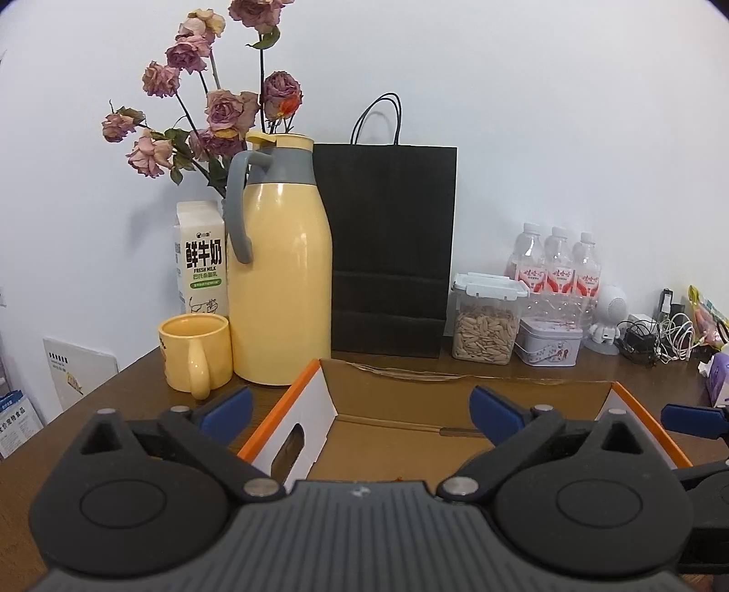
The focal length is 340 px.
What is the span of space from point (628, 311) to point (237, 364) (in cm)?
78.8

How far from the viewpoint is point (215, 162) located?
49.0 cm

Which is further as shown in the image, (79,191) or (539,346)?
(79,191)

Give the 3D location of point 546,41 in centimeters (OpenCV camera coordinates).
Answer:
(38.5, -54.6, 46.7)

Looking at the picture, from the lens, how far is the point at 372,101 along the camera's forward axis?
552 millimetres

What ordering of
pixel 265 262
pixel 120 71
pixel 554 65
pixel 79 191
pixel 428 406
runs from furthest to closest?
1. pixel 79 191
2. pixel 120 71
3. pixel 554 65
4. pixel 265 262
5. pixel 428 406

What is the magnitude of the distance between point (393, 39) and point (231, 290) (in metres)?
0.555

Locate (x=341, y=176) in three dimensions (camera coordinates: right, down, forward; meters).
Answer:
(-0.031, -0.198, 0.503)

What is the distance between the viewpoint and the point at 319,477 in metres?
0.266

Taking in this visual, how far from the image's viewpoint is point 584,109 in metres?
0.500

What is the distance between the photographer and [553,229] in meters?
0.563

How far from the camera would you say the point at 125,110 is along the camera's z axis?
41.4 centimetres

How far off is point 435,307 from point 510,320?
0.121m

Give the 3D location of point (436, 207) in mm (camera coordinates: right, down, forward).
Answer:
(111, -143, 482)

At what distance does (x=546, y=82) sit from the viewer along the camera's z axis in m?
0.497

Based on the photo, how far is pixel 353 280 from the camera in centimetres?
53.0

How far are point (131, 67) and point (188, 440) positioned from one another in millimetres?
971

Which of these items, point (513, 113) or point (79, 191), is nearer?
point (513, 113)

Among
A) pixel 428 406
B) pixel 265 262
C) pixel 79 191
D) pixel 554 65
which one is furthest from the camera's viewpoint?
pixel 79 191

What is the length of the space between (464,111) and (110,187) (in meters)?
0.832

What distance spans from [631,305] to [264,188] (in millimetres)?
767

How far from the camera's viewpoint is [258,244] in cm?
37.3

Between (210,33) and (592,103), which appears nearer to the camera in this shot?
(210,33)
